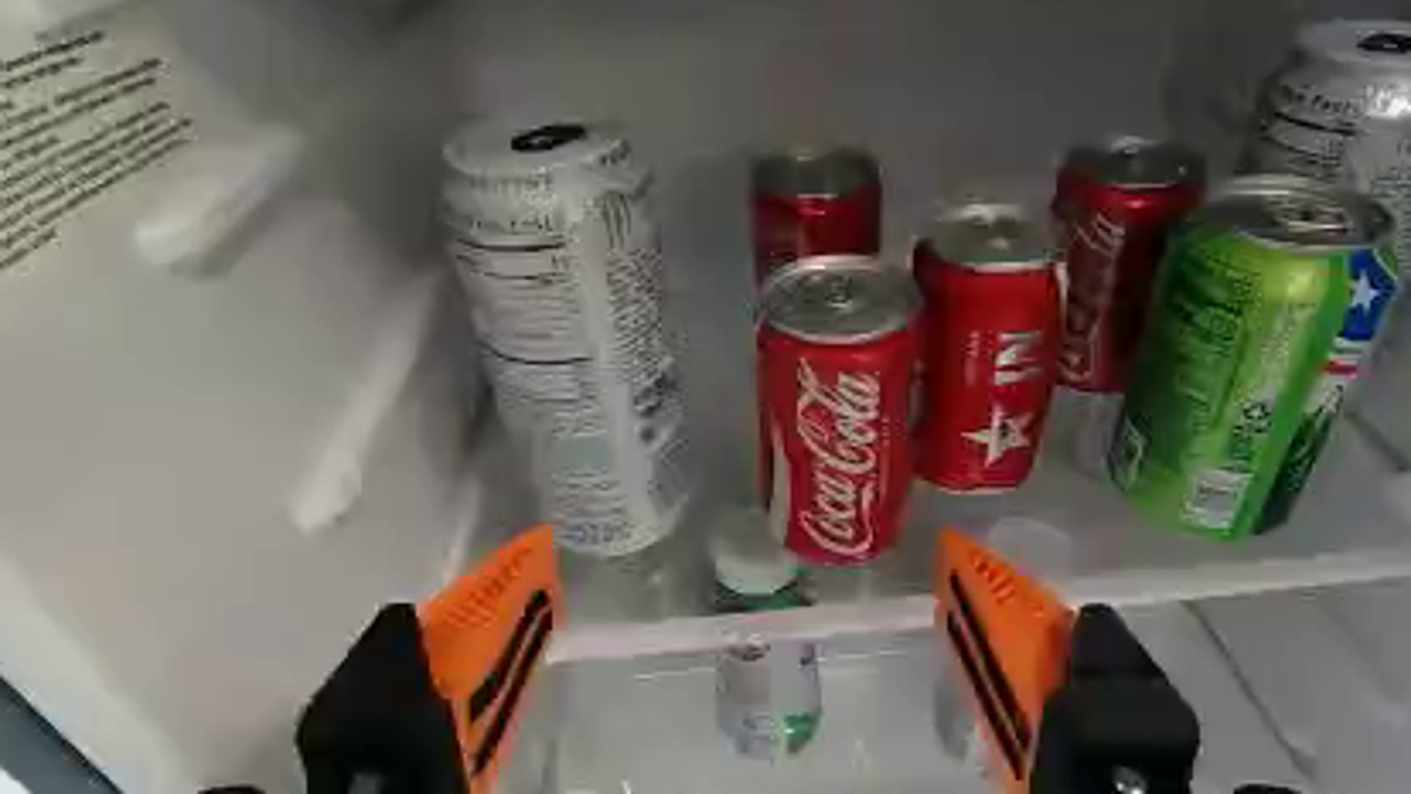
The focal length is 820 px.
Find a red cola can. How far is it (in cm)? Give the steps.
Pixel: (819, 195)
Endpoints: (755, 219), (881, 210)
Apparent span = √((881 - 755)² + (219 - 210)²) = 126 px
True span ≈ 5.4 cm
Distance from the camera = focal length × true span / apparent span = 820 × 5.4 / 126 = 35.1 cm
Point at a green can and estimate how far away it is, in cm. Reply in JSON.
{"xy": [1279, 274], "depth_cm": 23.8}
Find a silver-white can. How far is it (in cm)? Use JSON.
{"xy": [547, 199], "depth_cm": 23.0}
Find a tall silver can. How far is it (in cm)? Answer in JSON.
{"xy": [1371, 103], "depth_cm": 25.6}
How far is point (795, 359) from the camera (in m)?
0.255
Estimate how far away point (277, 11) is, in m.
0.236
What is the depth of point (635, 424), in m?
0.281
